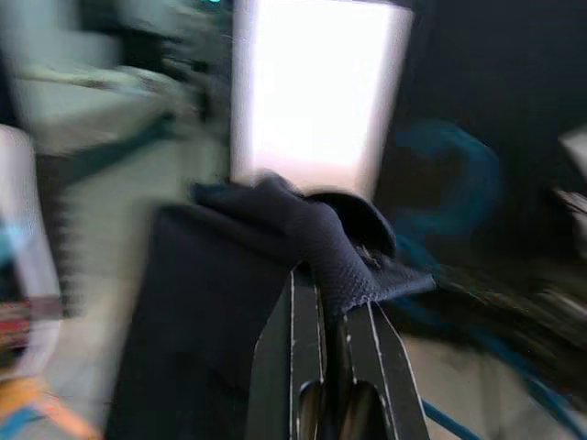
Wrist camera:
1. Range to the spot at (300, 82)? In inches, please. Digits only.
35.1
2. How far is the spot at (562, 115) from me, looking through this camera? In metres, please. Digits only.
0.819
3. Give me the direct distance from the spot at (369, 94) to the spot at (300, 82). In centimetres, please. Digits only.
16.7
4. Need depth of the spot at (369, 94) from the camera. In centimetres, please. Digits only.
89.0
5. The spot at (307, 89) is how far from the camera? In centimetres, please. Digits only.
89.6
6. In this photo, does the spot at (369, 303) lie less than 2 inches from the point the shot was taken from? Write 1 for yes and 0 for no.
0
